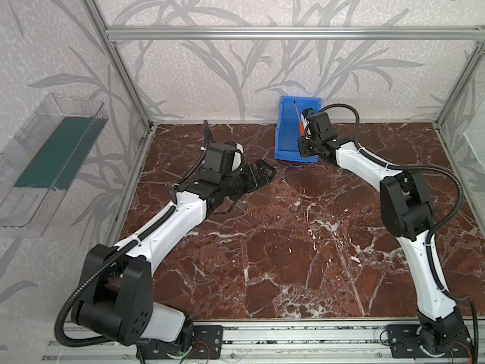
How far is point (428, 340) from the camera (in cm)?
66.6
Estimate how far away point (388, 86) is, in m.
1.17
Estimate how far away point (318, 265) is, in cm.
88.0
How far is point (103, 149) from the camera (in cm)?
98.7
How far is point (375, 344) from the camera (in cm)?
76.6
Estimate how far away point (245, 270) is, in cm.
86.8
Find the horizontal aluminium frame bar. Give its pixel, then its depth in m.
(112, 33), 0.955 m
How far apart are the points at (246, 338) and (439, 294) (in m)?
0.47
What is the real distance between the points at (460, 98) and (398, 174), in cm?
70.0
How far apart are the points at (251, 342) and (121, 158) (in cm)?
74.4
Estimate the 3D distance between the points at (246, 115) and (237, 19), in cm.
40.4
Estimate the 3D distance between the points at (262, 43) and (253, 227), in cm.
59.5
